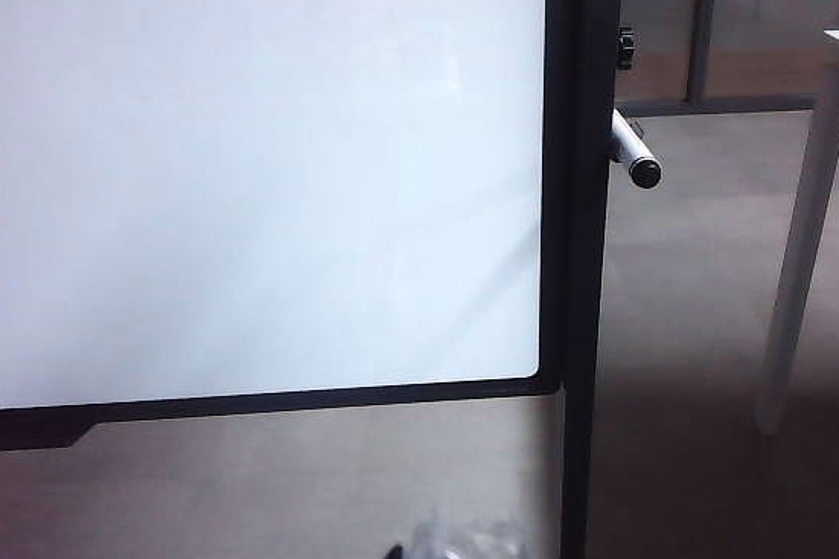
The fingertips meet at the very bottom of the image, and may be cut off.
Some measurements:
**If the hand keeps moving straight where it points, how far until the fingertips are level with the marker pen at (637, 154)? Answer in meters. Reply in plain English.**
For the fingertips to be even with the marker pen at (637, 154), the arm must advance 0.284 m.

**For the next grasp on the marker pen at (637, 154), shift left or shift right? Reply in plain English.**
Relative to the gripper, the marker pen at (637, 154) is on the right.

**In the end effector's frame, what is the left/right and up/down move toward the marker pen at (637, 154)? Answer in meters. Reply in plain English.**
To center the marker pen at (637, 154) on the tool axis, the gripper moves 0.085 m right and 0.049 m down.

